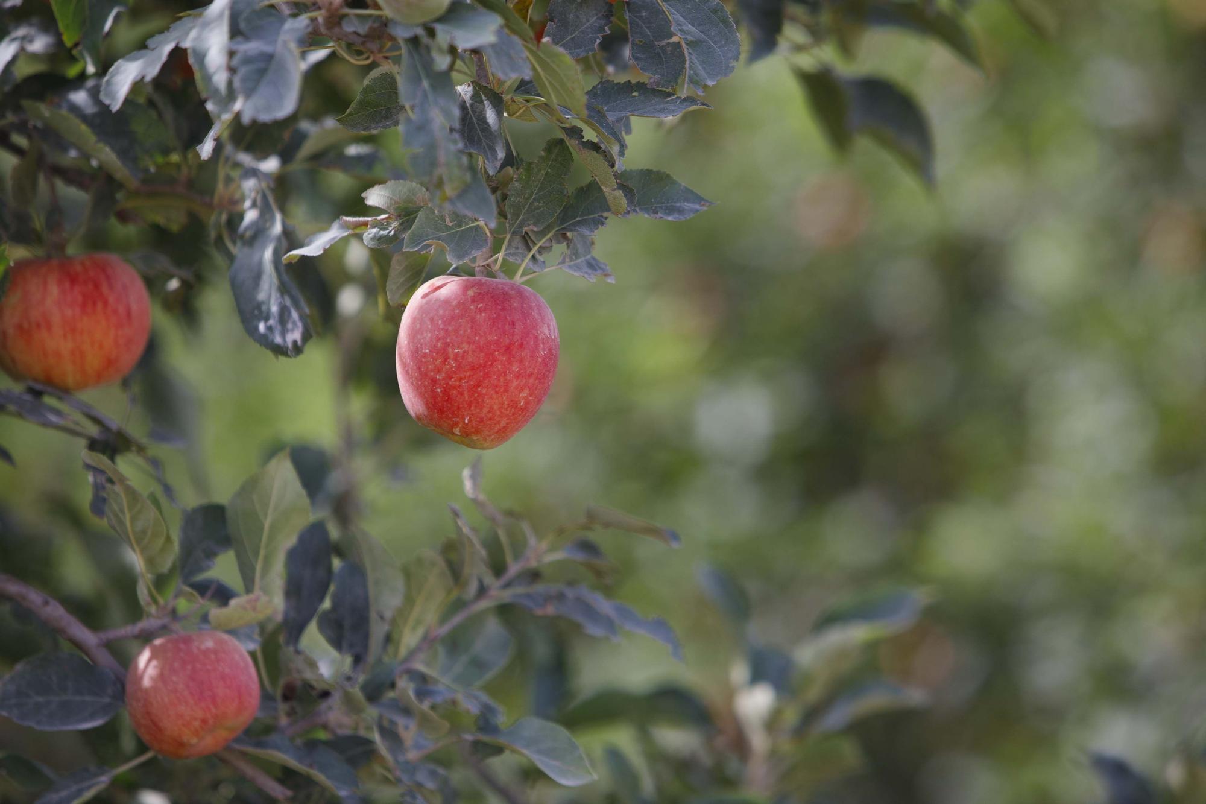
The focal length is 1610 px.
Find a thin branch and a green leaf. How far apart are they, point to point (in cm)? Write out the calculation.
Thin branch: pixel (468, 610), depth ≈ 87.0 cm
Green leaf: pixel (265, 274), depth ≈ 74.6 cm
Gap in the image plane ≈ 19.1 cm
Depth gap = 87.0 - 74.6 = 12.4 cm
Total distance = √(gap in the image plane² + depth gap²) = √(19.1² + 12.4²) = 22.8 cm
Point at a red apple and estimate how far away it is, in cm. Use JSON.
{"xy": [475, 357], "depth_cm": 67.9}
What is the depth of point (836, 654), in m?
1.059
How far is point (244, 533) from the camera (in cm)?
79.8
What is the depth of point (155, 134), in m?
0.809
